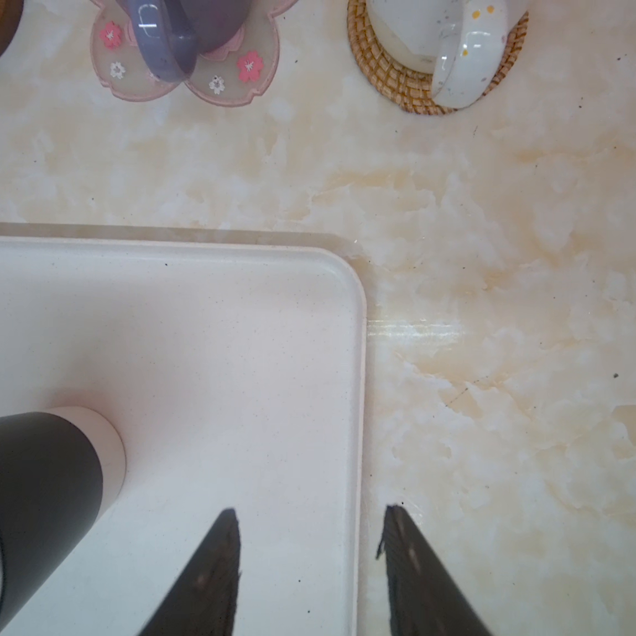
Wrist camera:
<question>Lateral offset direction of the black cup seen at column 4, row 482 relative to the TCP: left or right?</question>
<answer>Left.</answer>
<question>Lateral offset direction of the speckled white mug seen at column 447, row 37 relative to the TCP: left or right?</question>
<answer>Right.</answer>
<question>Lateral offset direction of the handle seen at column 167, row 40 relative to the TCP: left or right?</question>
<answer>Left.</answer>
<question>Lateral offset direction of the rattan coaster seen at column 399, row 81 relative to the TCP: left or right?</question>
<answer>Right.</answer>
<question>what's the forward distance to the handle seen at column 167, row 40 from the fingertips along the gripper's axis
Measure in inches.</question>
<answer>5.6 inches.</answer>
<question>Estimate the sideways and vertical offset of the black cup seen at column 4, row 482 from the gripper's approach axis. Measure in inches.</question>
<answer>4.5 inches to the left, 0.9 inches down.</answer>
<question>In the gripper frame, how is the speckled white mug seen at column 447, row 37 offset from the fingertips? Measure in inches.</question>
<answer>2.3 inches to the right, 4.7 inches up, 5.3 inches forward.</answer>
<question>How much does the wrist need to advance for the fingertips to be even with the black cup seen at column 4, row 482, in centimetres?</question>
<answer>3.5 centimetres.</answer>
